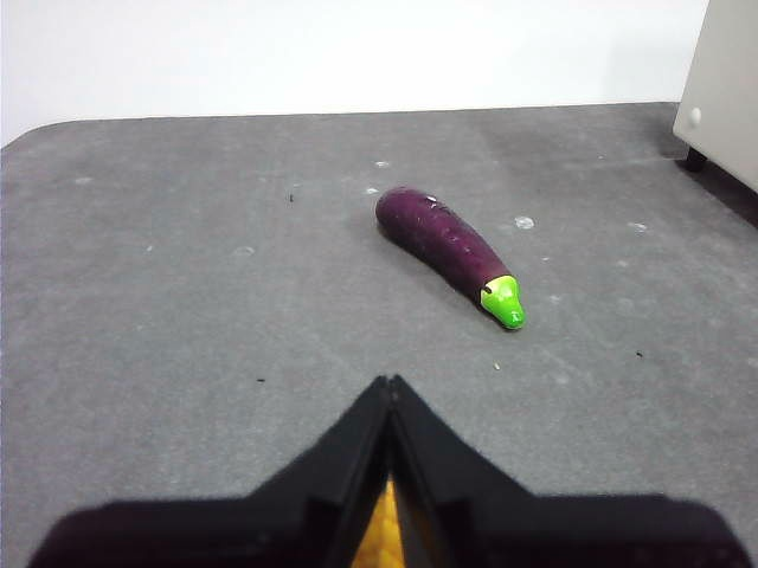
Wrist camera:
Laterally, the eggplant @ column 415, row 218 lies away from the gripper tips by 2 cm to the right.
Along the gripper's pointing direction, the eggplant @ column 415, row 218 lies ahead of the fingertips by 28 cm.
